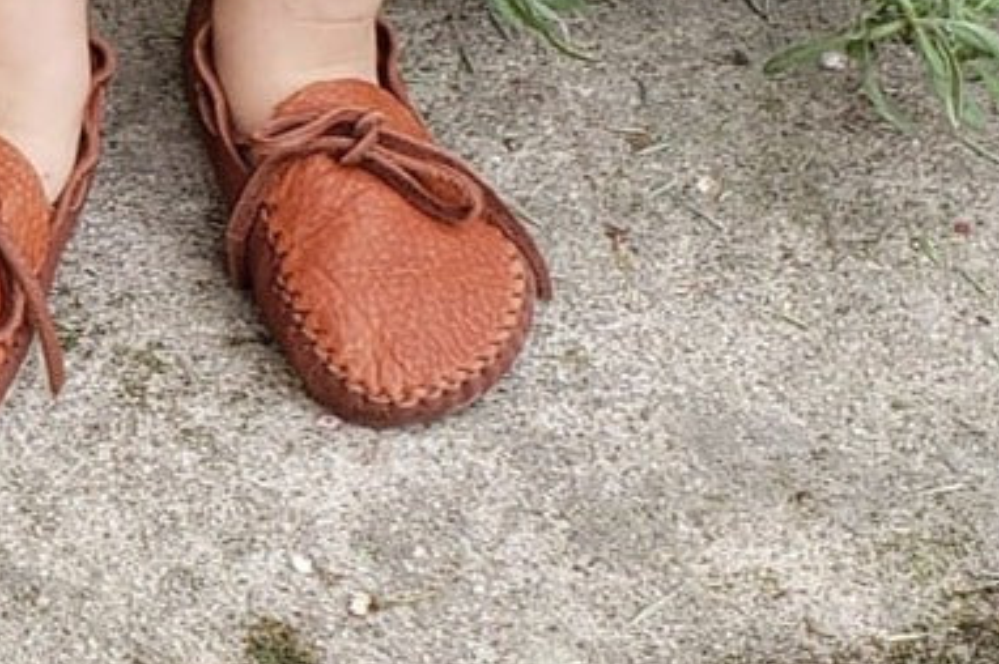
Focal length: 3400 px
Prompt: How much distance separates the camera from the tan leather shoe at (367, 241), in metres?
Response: 0.962 metres.

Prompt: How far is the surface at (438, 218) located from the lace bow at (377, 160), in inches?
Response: 1.0 inches.

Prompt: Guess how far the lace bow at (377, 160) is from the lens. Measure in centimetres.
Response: 97.1 centimetres.

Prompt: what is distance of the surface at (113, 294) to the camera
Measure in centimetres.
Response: 99.3 centimetres.

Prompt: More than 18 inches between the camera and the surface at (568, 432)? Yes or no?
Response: Yes.

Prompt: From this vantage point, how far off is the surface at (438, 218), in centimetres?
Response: 97.7 centimetres.

